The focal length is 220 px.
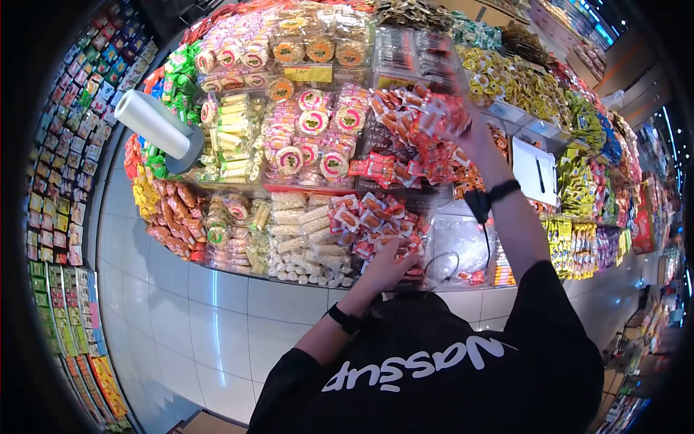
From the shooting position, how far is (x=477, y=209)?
379 millimetres

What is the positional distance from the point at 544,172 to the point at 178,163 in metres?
1.34

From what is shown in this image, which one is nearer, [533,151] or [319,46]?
[319,46]

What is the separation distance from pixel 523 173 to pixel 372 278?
705 mm

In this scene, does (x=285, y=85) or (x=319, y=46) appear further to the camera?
(x=285, y=85)

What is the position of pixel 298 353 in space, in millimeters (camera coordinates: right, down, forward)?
(-116, 254, 341)

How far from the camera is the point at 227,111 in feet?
1.73

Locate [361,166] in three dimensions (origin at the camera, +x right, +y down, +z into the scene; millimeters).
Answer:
(1, -134, 595)

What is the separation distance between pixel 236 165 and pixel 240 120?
0.455 ft

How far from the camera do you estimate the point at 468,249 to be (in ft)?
2.64

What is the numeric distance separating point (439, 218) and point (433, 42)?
68.8 centimetres

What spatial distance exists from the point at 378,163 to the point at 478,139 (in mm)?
270

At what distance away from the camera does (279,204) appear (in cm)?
67.2

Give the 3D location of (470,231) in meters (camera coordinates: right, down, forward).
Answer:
(0.444, 0.064, 0.834)

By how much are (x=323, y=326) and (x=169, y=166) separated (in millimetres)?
687

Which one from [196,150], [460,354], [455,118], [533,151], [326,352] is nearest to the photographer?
[460,354]

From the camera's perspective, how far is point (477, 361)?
0.660 feet

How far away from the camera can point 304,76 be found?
540mm

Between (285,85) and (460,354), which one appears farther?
(285,85)

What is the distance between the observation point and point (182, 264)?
1.25m

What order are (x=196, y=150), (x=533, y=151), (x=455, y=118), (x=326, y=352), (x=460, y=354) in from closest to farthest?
1. (x=460, y=354)
2. (x=326, y=352)
3. (x=455, y=118)
4. (x=196, y=150)
5. (x=533, y=151)

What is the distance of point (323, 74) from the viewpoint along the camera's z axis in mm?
529

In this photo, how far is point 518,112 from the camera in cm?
56.4
